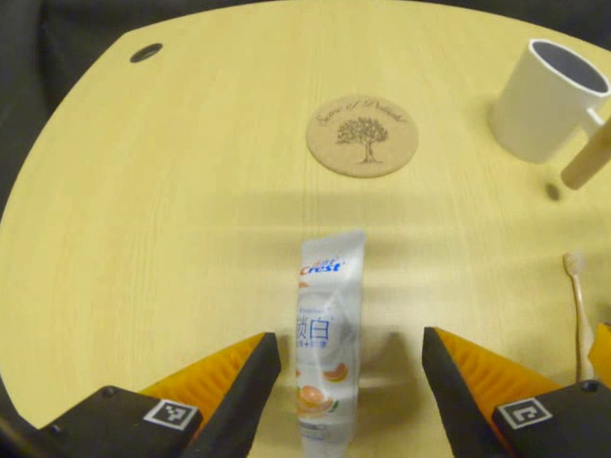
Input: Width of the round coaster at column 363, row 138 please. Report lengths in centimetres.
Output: It measures about 9.2 centimetres.
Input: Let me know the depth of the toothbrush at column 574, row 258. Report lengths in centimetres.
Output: Somewhere near 19.6 centimetres.
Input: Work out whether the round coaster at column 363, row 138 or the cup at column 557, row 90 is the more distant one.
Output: The round coaster, by depth.
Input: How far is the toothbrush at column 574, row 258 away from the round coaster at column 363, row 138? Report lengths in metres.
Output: About 0.209 metres, straight-line.
